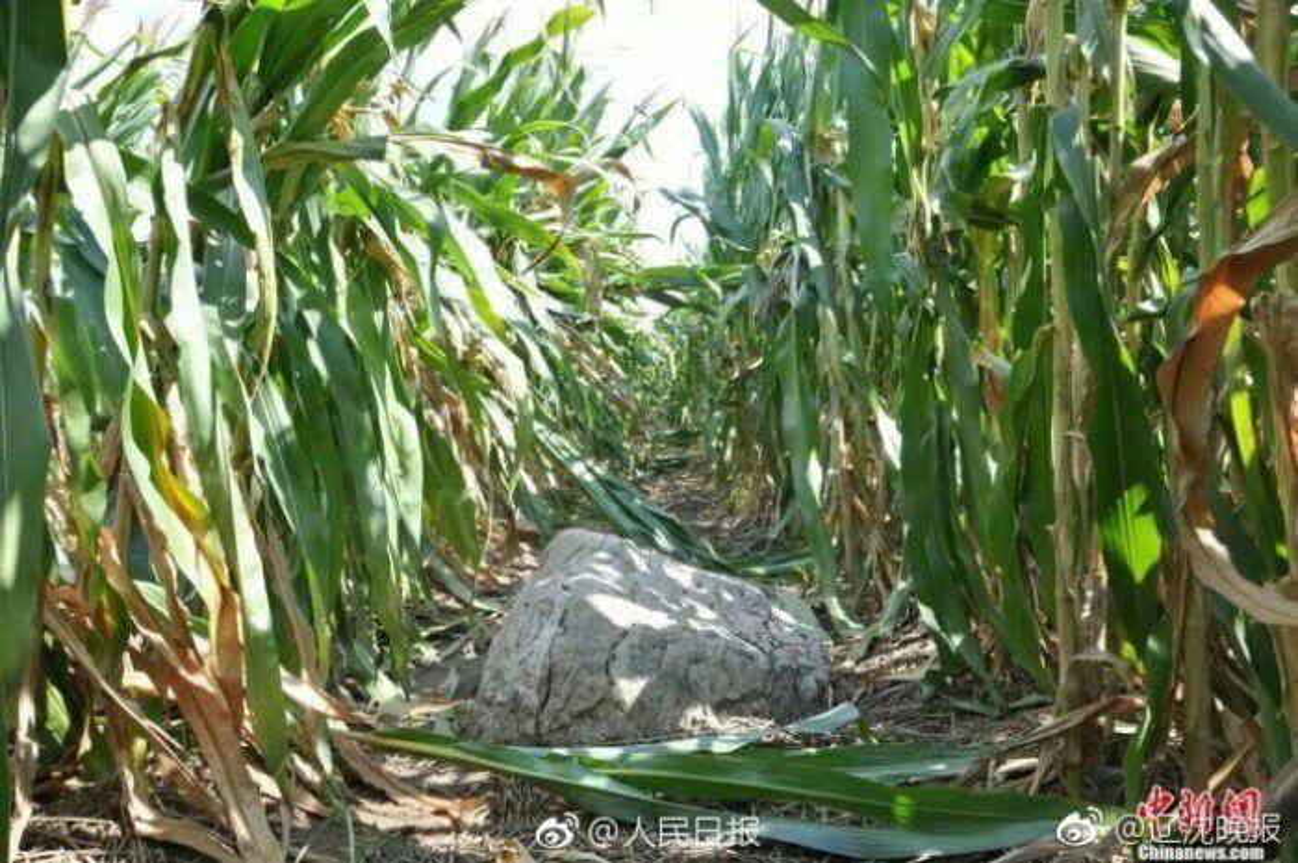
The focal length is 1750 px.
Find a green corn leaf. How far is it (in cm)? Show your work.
Pixel: (223, 472)
Edge pixels: (162, 154), (279, 772)
Size in pixels = √((279 - 162)² + (772 - 154)²) = 629 px
Actual size ≈ 58.4 cm
Depth = focal length × actual size / size in pixels = 1750 × 58.4 / 629 = 162.5 cm
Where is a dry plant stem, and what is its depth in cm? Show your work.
Pixel: (1195, 591)
Edge pixels: (1195, 785), (1206, 73)
Size in pixels = √((1206 - 1195)² + (785 - 73)²) = 712 px
Actual size ≈ 66.0 cm
Depth = focal length × actual size / size in pixels = 1750 × 66.0 / 712 = 162.2 cm
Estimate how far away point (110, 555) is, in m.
1.66
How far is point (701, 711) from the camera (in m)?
2.33
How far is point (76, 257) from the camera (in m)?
1.96
